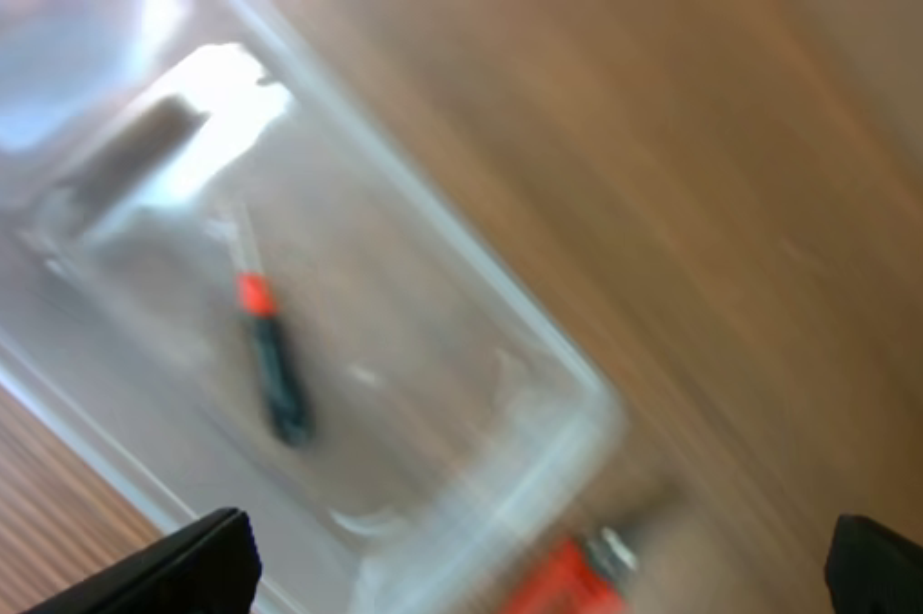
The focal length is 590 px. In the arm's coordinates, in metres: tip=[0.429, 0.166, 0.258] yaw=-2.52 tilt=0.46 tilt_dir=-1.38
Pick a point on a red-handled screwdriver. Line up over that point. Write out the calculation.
Red-handled screwdriver: at (284, 398)
Going straight down, the gripper lands at: (454, 375)
Offset right in the image ≈ -0.100 m
Offset up in the image ≈ -0.013 m
Image right, in the arm's axes = (cos(yaw), sin(yaw)) = (cos(-2.52), sin(-2.52)) = (-0.813, -0.582)
Image up, in the arm's axes = (-sin(yaw), cos(yaw)) = (0.582, -0.813)
Move = offset right × image right + offset up × image up = -0.100 × (-0.813, -0.582) + (-0.013) × (0.582, -0.813) = (0.074, 0.069) m
New position = tip + move = (0.429, 0.166) + (0.074, 0.069) = (0.503, 0.235) m
Length of the move = √(0.074² + 0.069²) = 0.101 m
Lined up to begin with (within 0.02 m)? 0.101 ≥ 0.02, so no
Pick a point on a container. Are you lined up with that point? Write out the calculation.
Container: at (171, 117)
Going straight down, the gripper lands at: (454, 375)
Offset right in the image ≈ -0.163 m
Offset up in the image ≈ 0.151 m
Image right, in the arm's axes = (cos(yaw), sin(yaw)) = (cos(-2.52), sin(-2.52)) = (-0.813, -0.582)
Image up, in the arm's axes = (-sin(yaw), cos(yaw)) = (0.582, -0.813)
Move = offset right × image right + offset up × image up = -0.163 × (-0.813, -0.582) + 0.151 × (0.582, -0.813) = (0.220, -0.028) m
New position = tip + move = (0.429, 0.166) + (0.220, -0.028) = (0.649, 0.138) m
Length of the move = √(0.220² + (-0.028)²) = 0.222 m
Lined up (within 0.02 m)? 0.222 ≥ 0.02, so no
